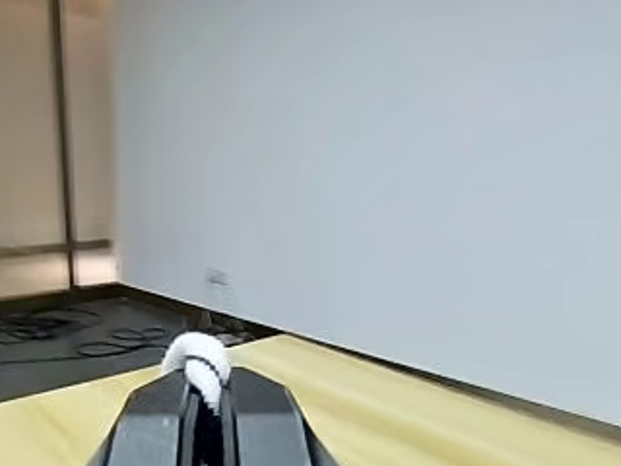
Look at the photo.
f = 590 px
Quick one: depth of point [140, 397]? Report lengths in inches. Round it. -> It's 3 inches away.
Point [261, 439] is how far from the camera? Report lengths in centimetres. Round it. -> Roughly 7 centimetres.
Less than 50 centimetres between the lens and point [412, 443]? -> no
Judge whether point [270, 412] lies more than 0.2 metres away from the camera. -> no
